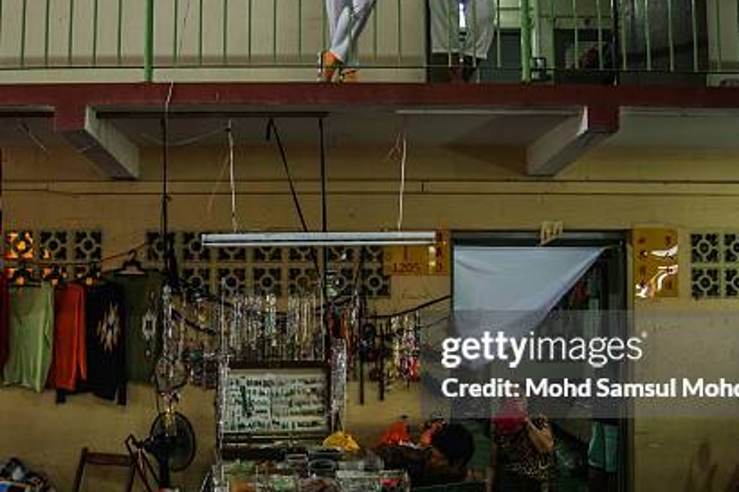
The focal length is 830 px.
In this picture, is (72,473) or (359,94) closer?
(359,94)

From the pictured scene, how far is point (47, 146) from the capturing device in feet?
23.3

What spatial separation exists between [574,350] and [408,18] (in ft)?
12.0

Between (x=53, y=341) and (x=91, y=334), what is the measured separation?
34 centimetres

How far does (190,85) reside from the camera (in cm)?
572

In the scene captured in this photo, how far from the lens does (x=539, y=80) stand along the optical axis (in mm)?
7521

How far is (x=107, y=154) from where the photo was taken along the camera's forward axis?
6.29 metres

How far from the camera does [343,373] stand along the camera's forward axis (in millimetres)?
6239

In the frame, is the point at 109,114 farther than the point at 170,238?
No

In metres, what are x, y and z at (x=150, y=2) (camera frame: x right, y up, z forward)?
(-1.56, 1.73, 5.79)

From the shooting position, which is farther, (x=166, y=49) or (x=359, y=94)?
(x=166, y=49)

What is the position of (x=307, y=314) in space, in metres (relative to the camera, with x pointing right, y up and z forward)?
(-0.50, -0.55, 6.60)

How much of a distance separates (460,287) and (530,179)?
45.2 inches

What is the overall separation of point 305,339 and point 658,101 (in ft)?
10.3

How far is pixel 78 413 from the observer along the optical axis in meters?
7.05

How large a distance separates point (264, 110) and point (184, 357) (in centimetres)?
213

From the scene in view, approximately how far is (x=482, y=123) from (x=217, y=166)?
234 cm

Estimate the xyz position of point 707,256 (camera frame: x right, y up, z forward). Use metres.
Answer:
(3.03, -0.10, 7.63)

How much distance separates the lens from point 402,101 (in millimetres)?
5819

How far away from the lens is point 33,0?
285 inches

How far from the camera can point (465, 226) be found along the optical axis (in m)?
7.36
